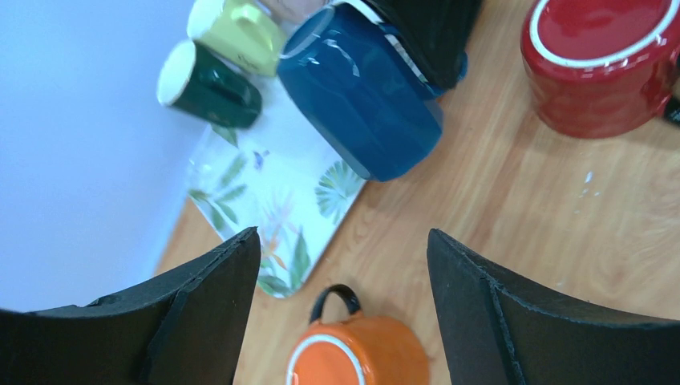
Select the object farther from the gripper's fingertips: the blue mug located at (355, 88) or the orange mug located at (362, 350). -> the orange mug
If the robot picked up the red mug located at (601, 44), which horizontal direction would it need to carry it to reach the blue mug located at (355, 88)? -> left
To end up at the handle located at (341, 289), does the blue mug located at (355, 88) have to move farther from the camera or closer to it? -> farther
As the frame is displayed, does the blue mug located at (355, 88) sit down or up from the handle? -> up
